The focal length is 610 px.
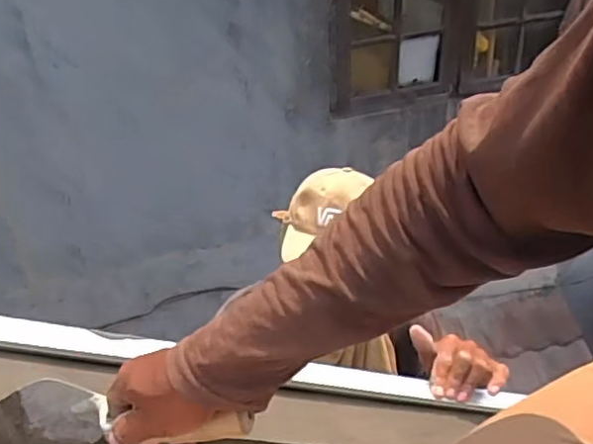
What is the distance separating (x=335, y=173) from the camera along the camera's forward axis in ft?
3.421

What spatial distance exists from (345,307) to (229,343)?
0.275ft

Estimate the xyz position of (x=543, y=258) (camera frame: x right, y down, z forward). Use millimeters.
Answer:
(150, 23, 385)

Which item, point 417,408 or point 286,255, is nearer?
point 417,408

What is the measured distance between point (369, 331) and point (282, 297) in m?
0.065

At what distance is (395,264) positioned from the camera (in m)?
0.396

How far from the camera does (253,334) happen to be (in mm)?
414

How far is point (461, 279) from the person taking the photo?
1.315 ft

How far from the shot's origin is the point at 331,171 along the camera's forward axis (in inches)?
41.34

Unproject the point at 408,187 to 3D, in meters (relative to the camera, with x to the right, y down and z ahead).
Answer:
(0.071, -0.022, 0.399)

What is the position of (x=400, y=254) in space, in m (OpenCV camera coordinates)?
(0.065, 0.021, 0.394)

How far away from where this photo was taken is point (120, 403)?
0.491m

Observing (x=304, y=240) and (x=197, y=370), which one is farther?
(x=304, y=240)

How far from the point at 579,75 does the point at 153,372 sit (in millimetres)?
326

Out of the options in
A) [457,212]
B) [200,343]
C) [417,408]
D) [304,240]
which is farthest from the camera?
[304,240]

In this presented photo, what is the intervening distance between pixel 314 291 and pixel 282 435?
11.96 inches

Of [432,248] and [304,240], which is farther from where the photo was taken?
[304,240]

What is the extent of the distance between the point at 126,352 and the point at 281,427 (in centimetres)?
18.4

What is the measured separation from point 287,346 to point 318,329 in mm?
24

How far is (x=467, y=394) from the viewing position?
80.6 centimetres

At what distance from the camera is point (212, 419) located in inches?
17.43

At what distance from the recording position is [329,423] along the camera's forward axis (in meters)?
0.697

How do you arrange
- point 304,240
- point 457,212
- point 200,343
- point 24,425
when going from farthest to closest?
point 304,240 > point 24,425 > point 200,343 > point 457,212
